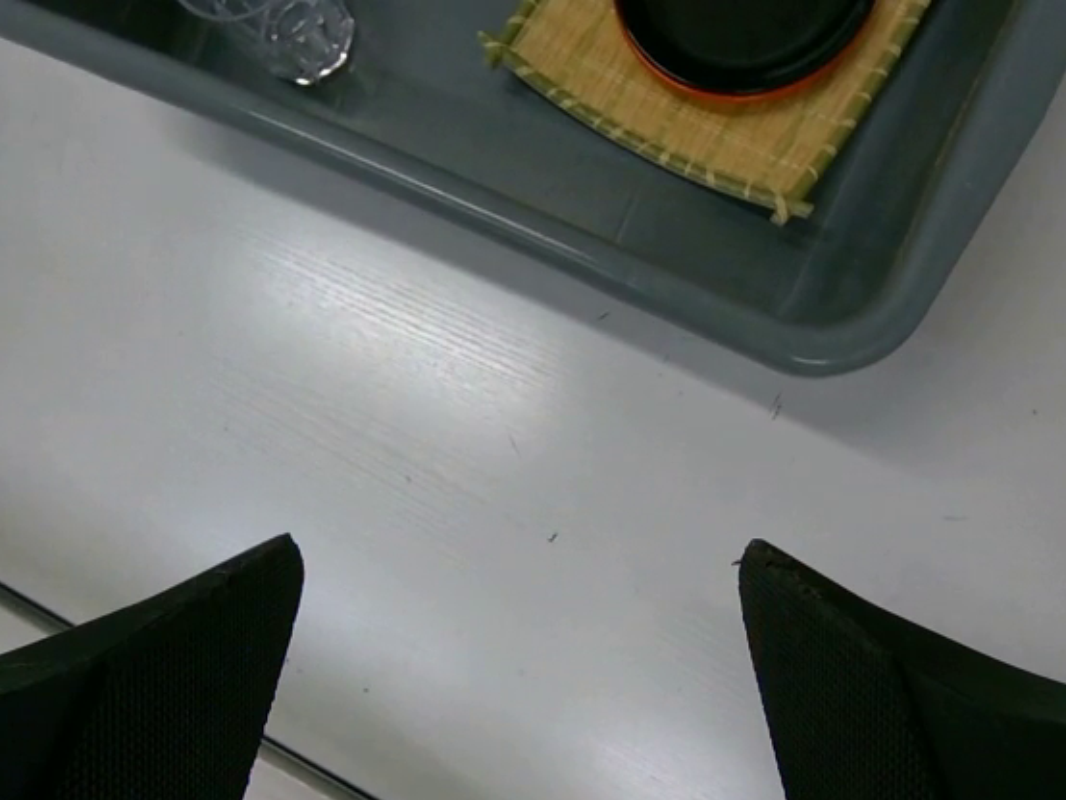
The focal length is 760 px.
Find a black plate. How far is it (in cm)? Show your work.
Position in the image: (712, 47)
Endpoints: (635, 48), (847, 48)
Span in pixels = 847 - 635 = 212 px
Physical span ≈ 11.8 cm
Depth = focal length · physical span / span in pixels = 760 · 11.8 / 212 = 42.3 cm
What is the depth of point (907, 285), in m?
0.30
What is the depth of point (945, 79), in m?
0.43
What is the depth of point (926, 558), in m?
0.44
